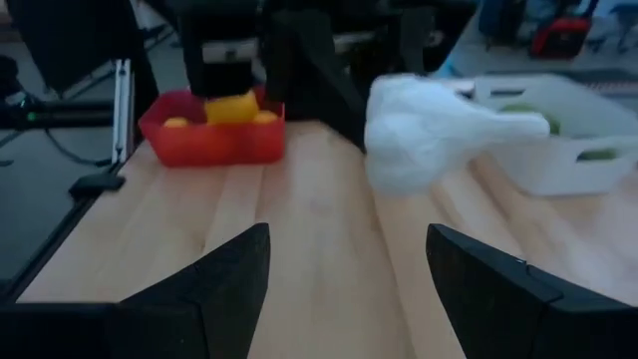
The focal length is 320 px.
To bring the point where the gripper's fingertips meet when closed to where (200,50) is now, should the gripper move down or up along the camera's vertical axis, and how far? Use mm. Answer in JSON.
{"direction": "up", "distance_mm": 87}

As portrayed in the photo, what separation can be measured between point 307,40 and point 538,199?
0.356 m

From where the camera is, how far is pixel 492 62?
133.55 inches

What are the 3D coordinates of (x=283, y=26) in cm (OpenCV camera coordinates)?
(-2.0, -7.8, 16.3)

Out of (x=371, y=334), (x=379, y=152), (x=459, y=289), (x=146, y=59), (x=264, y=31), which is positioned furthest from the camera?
(x=146, y=59)

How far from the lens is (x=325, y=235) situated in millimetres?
340

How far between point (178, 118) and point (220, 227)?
225 mm

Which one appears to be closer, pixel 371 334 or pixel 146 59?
pixel 371 334

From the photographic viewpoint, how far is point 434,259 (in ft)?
0.330

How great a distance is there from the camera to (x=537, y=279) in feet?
0.219

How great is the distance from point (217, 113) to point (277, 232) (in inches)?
6.87

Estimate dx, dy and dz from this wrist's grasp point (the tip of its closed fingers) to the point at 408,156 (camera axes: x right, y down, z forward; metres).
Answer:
(0.025, -0.029, 0.025)

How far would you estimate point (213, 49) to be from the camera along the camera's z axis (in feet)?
0.565

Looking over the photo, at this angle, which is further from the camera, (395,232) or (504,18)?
(504,18)

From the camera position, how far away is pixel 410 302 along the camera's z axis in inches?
10.86

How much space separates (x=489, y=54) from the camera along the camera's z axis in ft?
11.887

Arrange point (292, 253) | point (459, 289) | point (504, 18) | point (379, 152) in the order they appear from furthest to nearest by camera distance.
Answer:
point (504, 18), point (292, 253), point (379, 152), point (459, 289)

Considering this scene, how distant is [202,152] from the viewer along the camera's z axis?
0.430 m

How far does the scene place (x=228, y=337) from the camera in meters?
0.071

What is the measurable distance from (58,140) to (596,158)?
0.750 m

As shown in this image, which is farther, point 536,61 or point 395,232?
point 536,61

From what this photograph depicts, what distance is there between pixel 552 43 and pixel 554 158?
397.1 cm

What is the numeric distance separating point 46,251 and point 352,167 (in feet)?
1.152

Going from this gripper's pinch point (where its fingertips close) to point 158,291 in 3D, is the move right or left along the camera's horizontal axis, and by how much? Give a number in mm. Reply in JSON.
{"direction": "left", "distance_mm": 42}

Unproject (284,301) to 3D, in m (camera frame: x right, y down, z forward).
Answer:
(-0.033, 0.103, 0.278)

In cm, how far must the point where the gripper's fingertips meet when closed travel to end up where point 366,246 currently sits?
22.5

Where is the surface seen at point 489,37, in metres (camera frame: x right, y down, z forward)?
(2.036, -1.759, 3.913)
